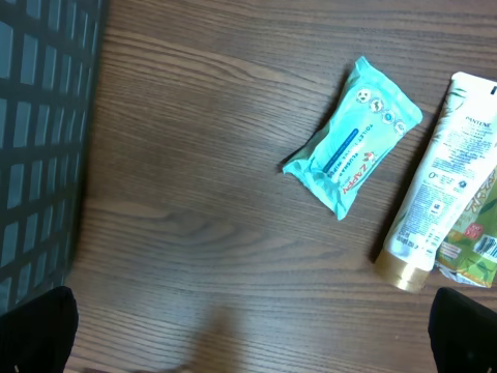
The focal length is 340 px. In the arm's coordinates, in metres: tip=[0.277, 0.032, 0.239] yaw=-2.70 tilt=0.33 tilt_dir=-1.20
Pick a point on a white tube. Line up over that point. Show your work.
White tube: pixel (489, 109)
Going straight down, the gripper lands at: (241, 189)
Error right in the image ≈ 0.229 m
Error up in the image ≈ 0.081 m
Image right, in the arm's axes = (cos(yaw), sin(yaw)) = (cos(-2.70), sin(-2.70)) = (-0.904, -0.427)
Image up, in the arm's axes = (-sin(yaw), cos(yaw)) = (0.427, -0.904)
Move = error right × image right + error up × image up = 0.229 × (-0.904, -0.427) + 0.081 × (0.427, -0.904) = (-0.172, -0.171) m
Goal = tip + move = (0.277, 0.032) + (-0.172, -0.171) = (0.105, -0.139) m
Length of the move = √((-0.172)² + (-0.171)²) = 0.243 m
Lined up to begin with (within 0.02 m)? 0.243 ≥ 0.02, so no
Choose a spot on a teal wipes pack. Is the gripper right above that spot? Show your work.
Teal wipes pack: pixel (376, 115)
Going straight down, the gripper lands at: (241, 189)
Error right in the image ≈ 0.122 m
Error up in the image ≈ 0.073 m
Image right, in the arm's axes = (cos(yaw), sin(yaw)) = (cos(-2.70), sin(-2.70)) = (-0.904, -0.427)
Image up, in the arm's axes = (-sin(yaw), cos(yaw)) = (0.427, -0.904)
Move = error right × image right + error up × image up = 0.122 × (-0.904, -0.427) + 0.073 × (0.427, -0.904) = (-0.079, -0.118) m
Goal = tip + move = (0.277, 0.032) + (-0.079, -0.118) = (0.198, -0.086) m
Length of the move = √((-0.079)² + (-0.118)²) = 0.142 m
Lined up (within 0.02 m)? 0.142 ≥ 0.02, so no
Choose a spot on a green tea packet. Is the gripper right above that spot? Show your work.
Green tea packet: pixel (470, 250)
Going straight down, the gripper lands at: (241, 189)
Error right in the image ≈ 0.209 m
Error up in the image ≈ -0.047 m
Image right, in the arm's axes = (cos(yaw), sin(yaw)) = (cos(-2.70), sin(-2.70)) = (-0.904, -0.427)
Image up, in the arm's axes = (-sin(yaw), cos(yaw)) = (0.427, -0.904)
Move = error right × image right + error up × image up = 0.209 × (-0.904, -0.427) + (-0.047) × (0.427, -0.904) = (-0.209, -0.047) m
Goal = tip + move = (0.277, 0.032) + (-0.209, -0.047) = (0.068, -0.015) m
Length of the move = √((-0.209)² + (-0.047)²) = 0.214 m
Lined up (within 0.02 m)? 0.214 ≥ 0.02, so no
